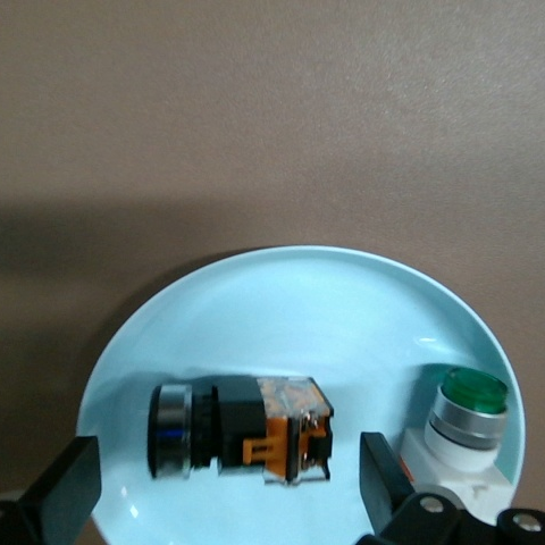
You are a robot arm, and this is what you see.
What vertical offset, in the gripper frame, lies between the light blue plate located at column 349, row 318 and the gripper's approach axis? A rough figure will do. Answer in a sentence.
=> That's 4 cm up, gripper frame.
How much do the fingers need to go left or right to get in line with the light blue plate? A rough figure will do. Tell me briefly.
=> Something like 5 cm to the right.
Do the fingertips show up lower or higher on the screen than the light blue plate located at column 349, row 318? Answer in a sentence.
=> The fingertips are lower in the picture.
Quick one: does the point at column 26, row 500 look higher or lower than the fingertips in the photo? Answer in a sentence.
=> In the photo, the point at column 26, row 500 appears lower than the fingertips.
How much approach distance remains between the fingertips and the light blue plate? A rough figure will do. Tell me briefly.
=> Still 2 cm.
